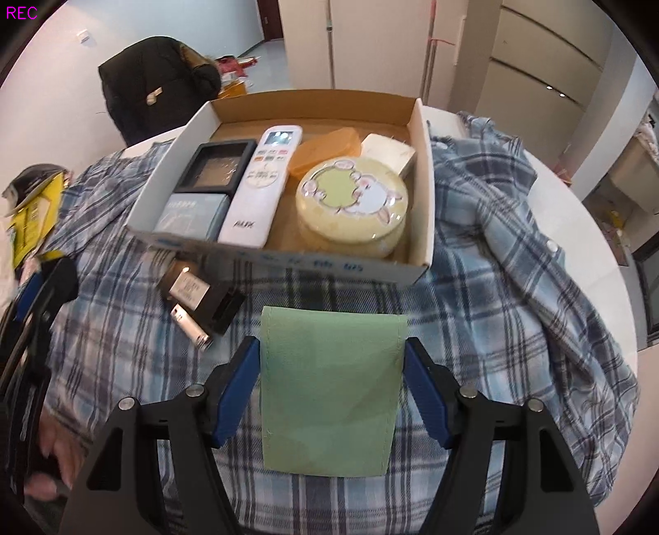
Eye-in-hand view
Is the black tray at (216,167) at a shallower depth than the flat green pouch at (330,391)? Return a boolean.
false
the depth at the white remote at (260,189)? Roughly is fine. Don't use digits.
nineteen centimetres
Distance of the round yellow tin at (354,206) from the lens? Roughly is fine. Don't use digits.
fourteen centimetres
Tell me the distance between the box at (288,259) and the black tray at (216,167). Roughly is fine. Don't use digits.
fifteen centimetres
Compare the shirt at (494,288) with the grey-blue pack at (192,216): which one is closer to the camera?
the shirt
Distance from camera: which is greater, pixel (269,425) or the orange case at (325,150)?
the orange case at (325,150)
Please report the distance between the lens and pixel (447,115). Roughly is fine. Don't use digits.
twenty-seven centimetres
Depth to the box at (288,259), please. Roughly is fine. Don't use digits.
sixteen centimetres
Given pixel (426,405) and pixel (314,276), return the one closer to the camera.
pixel (426,405)
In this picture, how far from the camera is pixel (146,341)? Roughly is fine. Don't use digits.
seventeen centimetres
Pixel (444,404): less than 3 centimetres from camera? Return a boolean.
false
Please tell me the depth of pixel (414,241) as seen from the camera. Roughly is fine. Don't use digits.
sixteen centimetres
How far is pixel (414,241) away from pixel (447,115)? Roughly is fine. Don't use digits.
twenty-five centimetres
